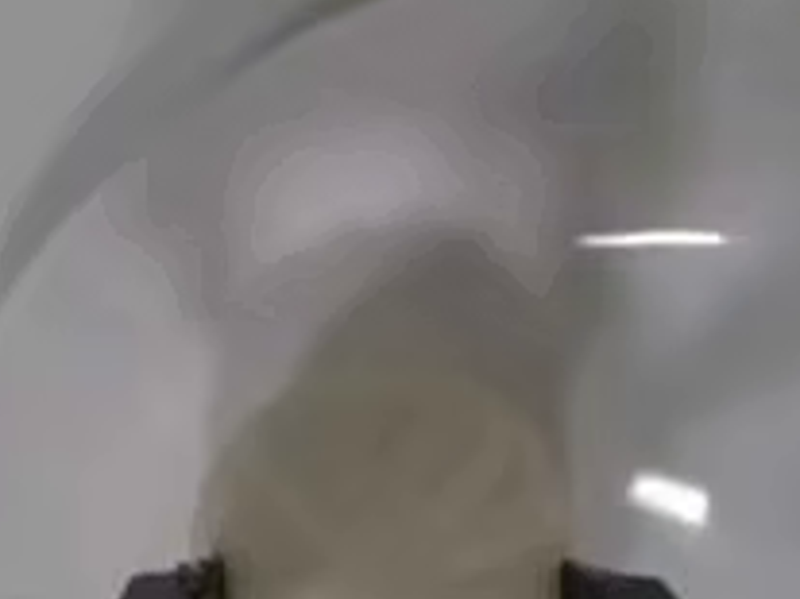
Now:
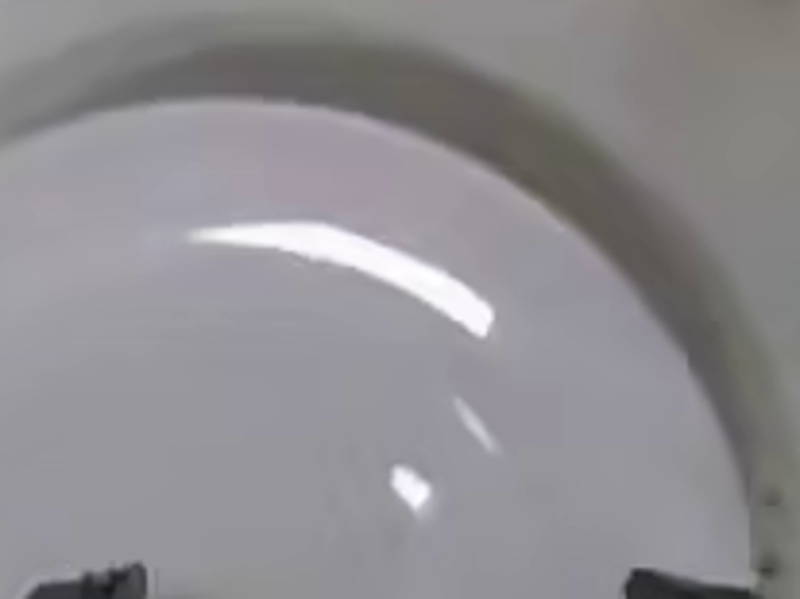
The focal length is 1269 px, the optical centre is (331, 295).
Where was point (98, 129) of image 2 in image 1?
[290, 70]
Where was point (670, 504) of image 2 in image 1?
out of view
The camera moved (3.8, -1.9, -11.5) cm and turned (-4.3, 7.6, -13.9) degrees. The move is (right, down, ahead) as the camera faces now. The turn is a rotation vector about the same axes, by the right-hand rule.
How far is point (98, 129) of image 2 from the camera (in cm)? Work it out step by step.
Same point in image 1: (290, 70)
Lens distortion: small
Without the rotation = (290, 70) rotated by (4.3, -7.6, 13.9) degrees = (188, -56)
Parallax in y = -56 - 129 = -185 px
Pixels from centre = -56 - 295 = -351 px
Depth = (focal length * move down - pixels from centre * move ahead) / parallax = (1269 * (-1.9) - (-351) * (-11.5)) / (-185) = (-2411.1 - 4036.5) / (-185) = -6447.6 / (-185) = 34.9 cm
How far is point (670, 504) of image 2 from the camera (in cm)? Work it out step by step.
Same point in image 1: out of view, so can't triangulate
Depth: about 37.5 cm
